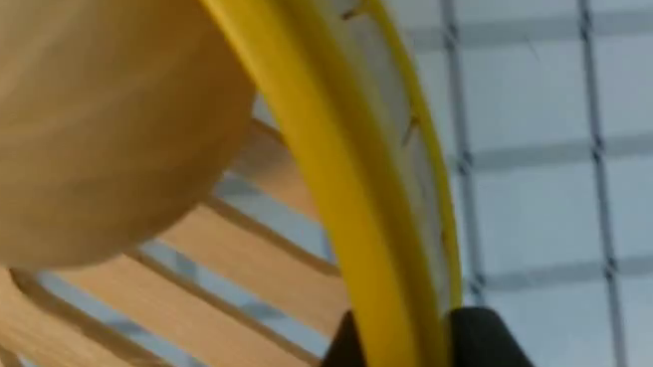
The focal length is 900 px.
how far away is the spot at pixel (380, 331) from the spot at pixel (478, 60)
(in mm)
Around 220 millimetres.

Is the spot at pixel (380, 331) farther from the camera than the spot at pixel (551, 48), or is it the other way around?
Looks like the spot at pixel (551, 48).

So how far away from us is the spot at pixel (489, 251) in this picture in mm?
303 millimetres, roughly.

